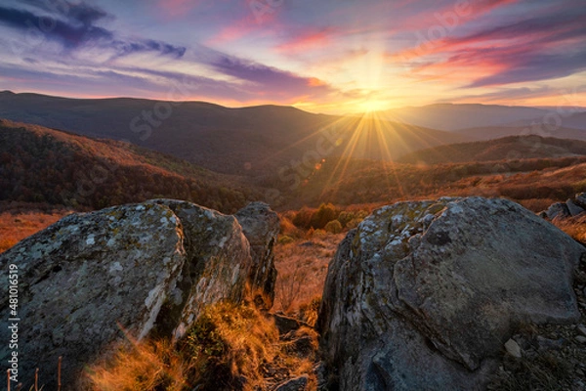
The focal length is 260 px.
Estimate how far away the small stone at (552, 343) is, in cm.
316.9
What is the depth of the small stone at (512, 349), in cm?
325.2
